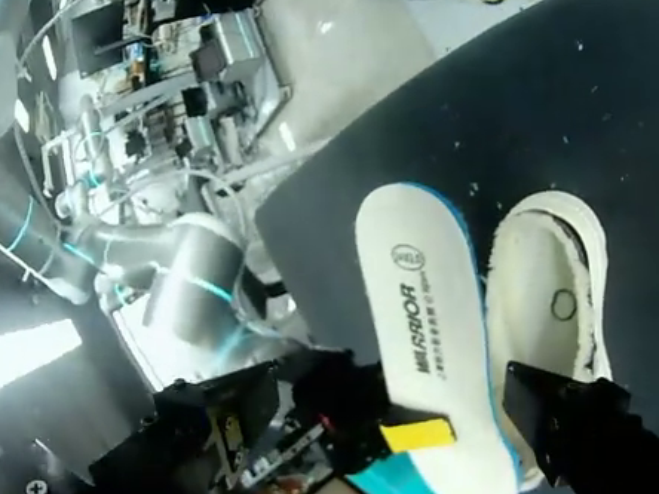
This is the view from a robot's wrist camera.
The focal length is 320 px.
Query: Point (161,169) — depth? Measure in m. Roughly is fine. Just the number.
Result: 3.24
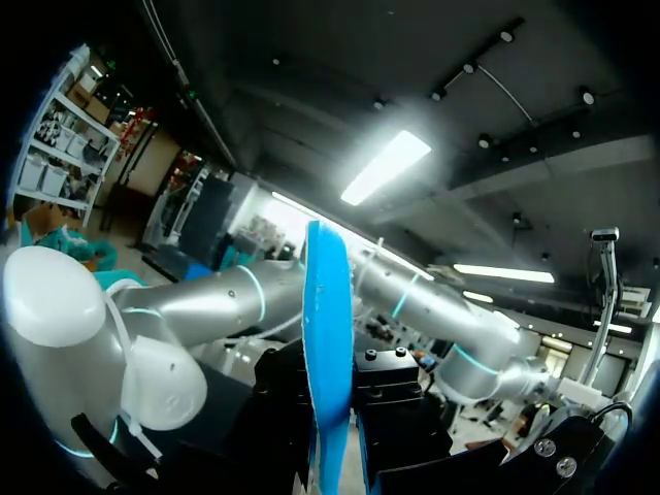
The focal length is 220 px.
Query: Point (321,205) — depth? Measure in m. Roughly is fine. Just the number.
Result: 4.30
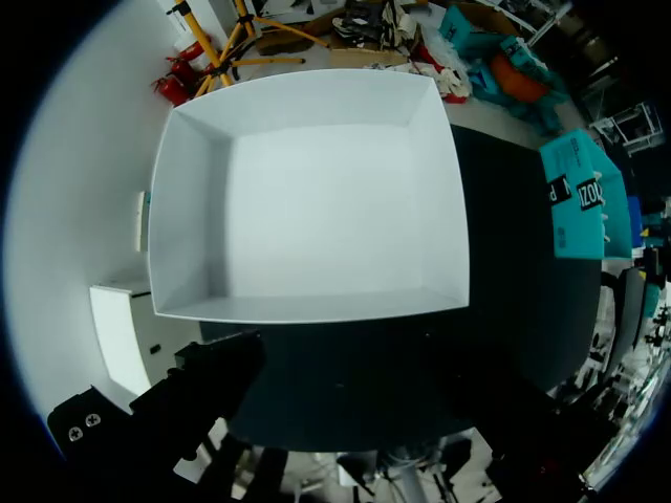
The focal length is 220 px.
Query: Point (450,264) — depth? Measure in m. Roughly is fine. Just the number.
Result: 0.24
